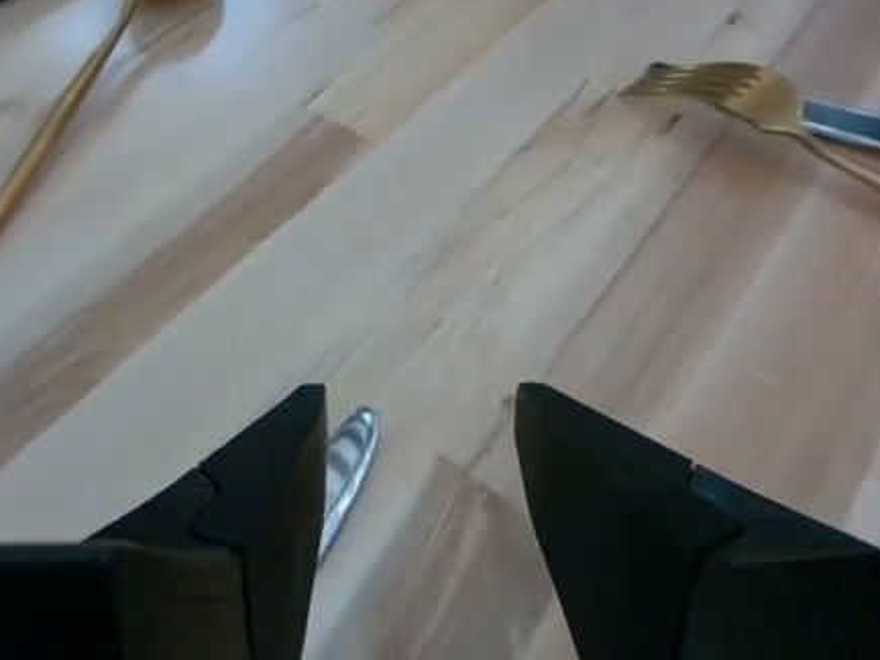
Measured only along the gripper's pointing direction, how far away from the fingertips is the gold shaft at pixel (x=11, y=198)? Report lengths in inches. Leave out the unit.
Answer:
5.6
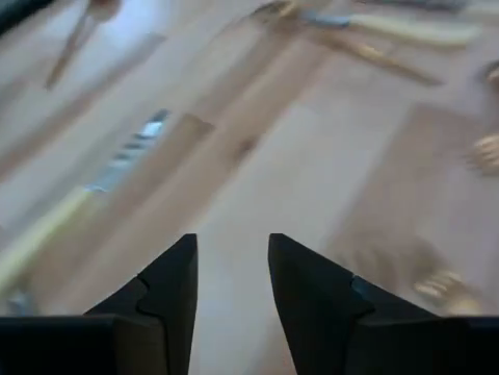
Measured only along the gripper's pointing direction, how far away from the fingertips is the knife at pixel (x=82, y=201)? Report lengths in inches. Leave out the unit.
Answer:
6.7
